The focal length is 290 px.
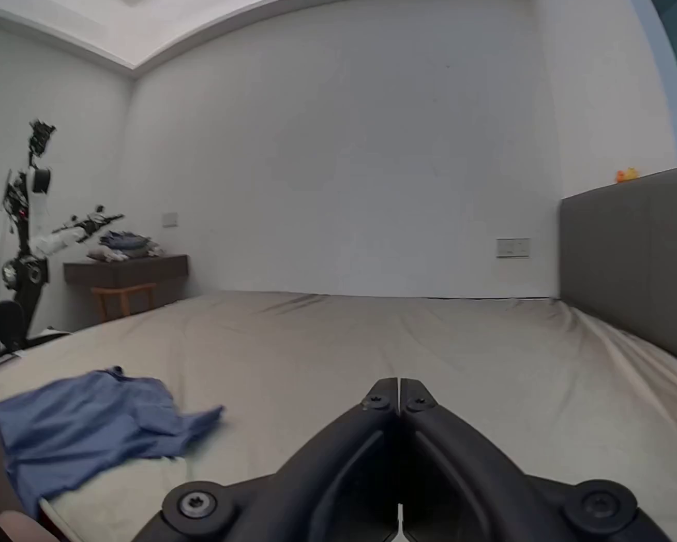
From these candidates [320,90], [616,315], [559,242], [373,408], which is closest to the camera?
[373,408]

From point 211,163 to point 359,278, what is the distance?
121.5cm

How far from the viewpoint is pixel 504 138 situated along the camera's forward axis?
1.204 m

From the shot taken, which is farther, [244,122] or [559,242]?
[244,122]

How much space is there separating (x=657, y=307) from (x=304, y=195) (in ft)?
5.247

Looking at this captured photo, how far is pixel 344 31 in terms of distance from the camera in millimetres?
1389

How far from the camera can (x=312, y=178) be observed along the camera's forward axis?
1.540 metres

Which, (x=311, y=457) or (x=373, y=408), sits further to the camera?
(x=373, y=408)

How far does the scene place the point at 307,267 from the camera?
1.609 metres

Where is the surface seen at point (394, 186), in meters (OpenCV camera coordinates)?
(0.272, -0.423, 1.410)

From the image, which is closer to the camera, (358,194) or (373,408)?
(373,408)

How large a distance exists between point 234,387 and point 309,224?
108.4 centimetres

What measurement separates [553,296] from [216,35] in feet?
9.300

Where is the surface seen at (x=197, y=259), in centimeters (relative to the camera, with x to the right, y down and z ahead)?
(-95.7, -7.0, 186.4)

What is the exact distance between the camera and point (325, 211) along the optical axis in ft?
5.051

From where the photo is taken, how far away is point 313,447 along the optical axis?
7.0 centimetres

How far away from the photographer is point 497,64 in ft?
3.777

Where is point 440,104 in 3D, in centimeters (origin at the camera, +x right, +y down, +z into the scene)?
(49.5, -85.9, 128.4)

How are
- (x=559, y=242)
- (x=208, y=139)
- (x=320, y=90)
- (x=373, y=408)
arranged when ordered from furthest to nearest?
1. (x=208, y=139)
2. (x=320, y=90)
3. (x=559, y=242)
4. (x=373, y=408)

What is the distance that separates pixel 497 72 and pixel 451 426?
173.4 centimetres

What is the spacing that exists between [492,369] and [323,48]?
1.835 metres

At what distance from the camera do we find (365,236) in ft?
4.875

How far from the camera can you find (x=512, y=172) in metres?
1.213
